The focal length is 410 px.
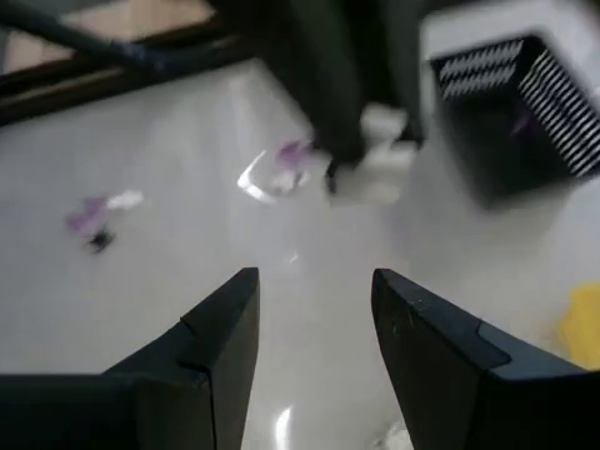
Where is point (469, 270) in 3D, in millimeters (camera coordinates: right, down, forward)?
(142, 38, 348)

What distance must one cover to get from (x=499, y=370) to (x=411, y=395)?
0.029 m

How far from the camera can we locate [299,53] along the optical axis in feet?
0.283

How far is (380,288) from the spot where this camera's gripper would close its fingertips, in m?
0.015

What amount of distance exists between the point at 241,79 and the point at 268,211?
18.0cm

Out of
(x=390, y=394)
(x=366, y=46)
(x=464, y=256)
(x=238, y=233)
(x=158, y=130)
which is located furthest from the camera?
(x=158, y=130)

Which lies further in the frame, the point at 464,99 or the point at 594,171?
the point at 464,99

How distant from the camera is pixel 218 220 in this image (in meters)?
0.397

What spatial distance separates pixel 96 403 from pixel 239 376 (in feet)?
0.149

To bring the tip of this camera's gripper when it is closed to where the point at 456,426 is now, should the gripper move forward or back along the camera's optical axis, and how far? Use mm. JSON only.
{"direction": "back", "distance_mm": 40}

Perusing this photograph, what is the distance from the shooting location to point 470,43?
0.454 meters

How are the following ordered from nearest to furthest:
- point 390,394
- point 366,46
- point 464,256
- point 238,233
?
1. point 366,46
2. point 390,394
3. point 464,256
4. point 238,233

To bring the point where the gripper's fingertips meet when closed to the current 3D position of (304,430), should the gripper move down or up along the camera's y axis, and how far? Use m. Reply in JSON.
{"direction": "down", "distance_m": 0.137}

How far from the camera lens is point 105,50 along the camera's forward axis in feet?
1.436

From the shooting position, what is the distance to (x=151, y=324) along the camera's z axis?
1.182 feet

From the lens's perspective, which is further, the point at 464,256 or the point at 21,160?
the point at 21,160

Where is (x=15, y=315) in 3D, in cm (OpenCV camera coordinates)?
(-27.2, 8.6, 38.2)

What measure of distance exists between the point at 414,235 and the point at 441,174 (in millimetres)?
69

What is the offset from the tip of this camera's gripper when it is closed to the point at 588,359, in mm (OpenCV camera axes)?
(180, 69, 160)

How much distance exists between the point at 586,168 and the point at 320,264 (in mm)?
241

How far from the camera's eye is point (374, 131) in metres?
0.086

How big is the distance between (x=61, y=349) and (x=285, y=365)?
0.670 ft

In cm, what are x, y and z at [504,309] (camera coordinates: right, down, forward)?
(16.3, 6.7, 33.1)

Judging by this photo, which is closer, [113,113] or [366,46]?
[366,46]

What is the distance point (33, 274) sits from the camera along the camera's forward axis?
39.8 cm

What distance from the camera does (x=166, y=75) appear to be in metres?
0.482

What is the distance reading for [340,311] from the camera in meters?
0.346
